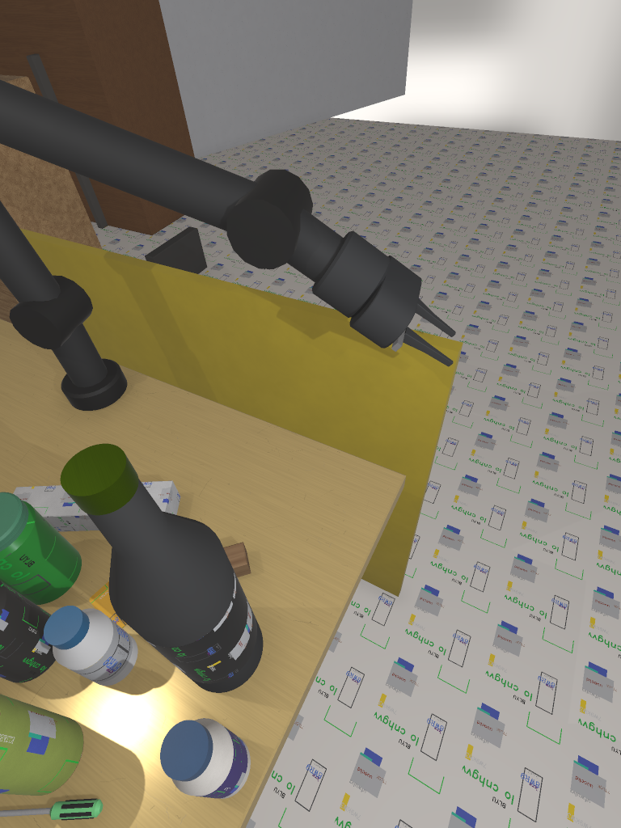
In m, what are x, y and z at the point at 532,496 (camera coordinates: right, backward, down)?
(0.675, -1.324, 0.252)

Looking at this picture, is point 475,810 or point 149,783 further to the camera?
point 475,810

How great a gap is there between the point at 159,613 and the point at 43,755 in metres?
0.188

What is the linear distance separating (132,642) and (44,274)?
438 millimetres

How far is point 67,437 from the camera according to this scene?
24.60 inches

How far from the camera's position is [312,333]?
2.097 feet

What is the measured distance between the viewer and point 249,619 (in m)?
0.363

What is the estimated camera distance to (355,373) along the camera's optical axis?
65.3 cm

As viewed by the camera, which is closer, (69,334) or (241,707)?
(241,707)

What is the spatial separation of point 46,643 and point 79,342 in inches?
14.68

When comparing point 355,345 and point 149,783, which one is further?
point 355,345

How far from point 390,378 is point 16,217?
169.1cm

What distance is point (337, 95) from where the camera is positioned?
414.8 cm

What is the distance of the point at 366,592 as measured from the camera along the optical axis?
1.161 meters

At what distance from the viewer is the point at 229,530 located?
51.1 centimetres

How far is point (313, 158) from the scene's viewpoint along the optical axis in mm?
3467

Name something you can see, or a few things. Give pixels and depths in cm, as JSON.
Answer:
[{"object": "bottle", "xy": [90, 644], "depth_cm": 35.9}]

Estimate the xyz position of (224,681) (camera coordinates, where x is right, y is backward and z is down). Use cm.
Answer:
(-7.4, -37.4, 23.0)
